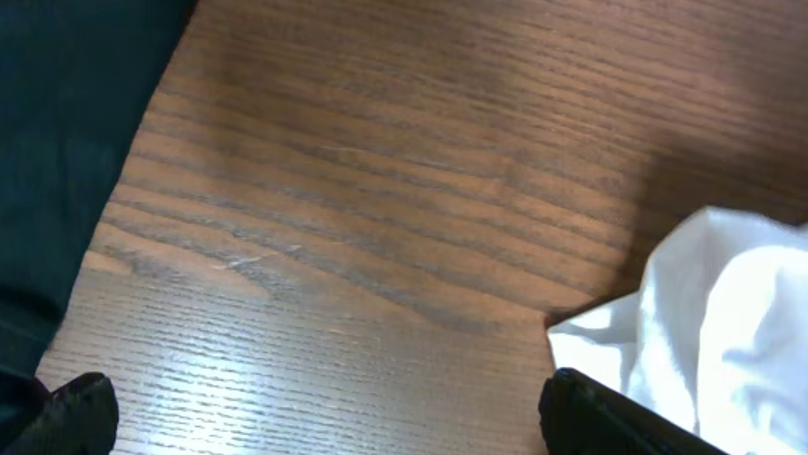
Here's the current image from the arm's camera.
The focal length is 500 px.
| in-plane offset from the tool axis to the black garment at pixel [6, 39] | left by 13 cm; up by 5 cm |
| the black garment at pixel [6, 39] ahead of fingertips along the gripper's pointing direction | 14 cm |
